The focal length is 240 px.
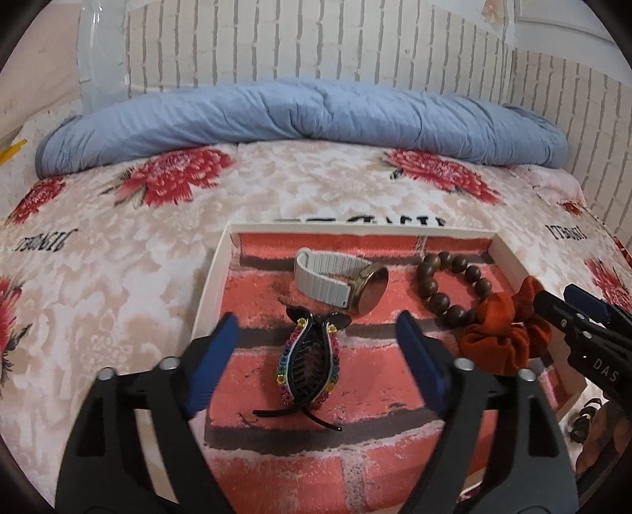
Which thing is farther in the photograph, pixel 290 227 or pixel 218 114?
pixel 218 114

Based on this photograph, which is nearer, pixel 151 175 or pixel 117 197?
pixel 117 197

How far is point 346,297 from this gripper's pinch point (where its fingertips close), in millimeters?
49

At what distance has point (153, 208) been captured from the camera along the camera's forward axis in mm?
302

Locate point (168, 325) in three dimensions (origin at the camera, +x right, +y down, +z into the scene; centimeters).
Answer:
(-12.3, 6.2, 17.0)

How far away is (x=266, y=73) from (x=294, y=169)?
0.659 m

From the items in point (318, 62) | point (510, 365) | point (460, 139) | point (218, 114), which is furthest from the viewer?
point (318, 62)

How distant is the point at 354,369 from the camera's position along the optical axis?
0.520ft

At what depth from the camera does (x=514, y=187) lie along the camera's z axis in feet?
1.662

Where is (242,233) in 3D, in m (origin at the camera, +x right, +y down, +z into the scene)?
(-0.072, -0.018, 0.232)

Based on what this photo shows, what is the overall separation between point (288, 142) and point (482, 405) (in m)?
0.572

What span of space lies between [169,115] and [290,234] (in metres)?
0.512

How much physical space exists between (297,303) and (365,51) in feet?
3.295

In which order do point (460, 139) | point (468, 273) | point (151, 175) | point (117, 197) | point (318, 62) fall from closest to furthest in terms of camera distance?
point (468, 273)
point (117, 197)
point (151, 175)
point (460, 139)
point (318, 62)

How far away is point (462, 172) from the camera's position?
0.497 m

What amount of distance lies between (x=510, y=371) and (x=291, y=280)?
20.4cm

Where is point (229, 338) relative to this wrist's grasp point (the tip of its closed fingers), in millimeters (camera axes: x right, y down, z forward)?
(-38, 4, -31)

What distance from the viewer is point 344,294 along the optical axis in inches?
6.84

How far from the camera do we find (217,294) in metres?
0.183

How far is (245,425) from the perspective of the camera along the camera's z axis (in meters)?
0.120

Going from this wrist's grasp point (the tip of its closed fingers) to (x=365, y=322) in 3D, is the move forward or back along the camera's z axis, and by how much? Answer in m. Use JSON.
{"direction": "forward", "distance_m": 0.059}

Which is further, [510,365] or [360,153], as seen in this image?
[360,153]

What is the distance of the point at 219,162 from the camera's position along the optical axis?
436 millimetres

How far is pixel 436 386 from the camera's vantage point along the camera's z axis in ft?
0.210

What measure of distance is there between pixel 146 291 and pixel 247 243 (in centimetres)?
11.5

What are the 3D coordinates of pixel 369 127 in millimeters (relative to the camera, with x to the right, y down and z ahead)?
(129, -297, 524)

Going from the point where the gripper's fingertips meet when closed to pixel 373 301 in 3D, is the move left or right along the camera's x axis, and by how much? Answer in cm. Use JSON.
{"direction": "right", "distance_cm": 4.6}
